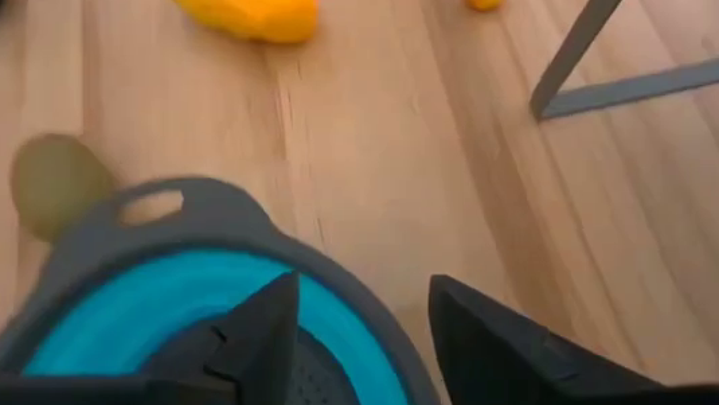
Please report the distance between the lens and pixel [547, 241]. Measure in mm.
257 millimetres

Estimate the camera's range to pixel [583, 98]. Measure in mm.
284 millimetres

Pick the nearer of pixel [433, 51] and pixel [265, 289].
pixel [265, 289]

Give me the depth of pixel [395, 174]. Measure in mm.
274 millimetres

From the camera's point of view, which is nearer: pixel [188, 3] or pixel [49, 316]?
pixel [49, 316]

